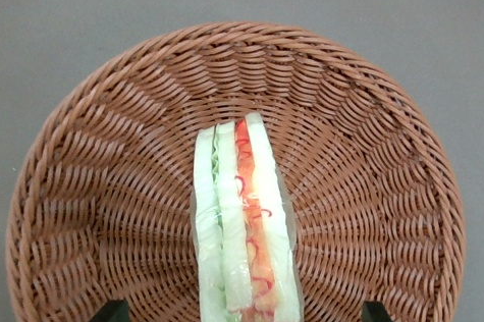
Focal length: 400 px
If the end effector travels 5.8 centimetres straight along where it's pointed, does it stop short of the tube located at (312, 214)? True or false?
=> Tube not visible
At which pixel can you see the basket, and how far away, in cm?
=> (83, 197), 27 centimetres
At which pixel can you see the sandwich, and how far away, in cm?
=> (246, 238), 20 centimetres
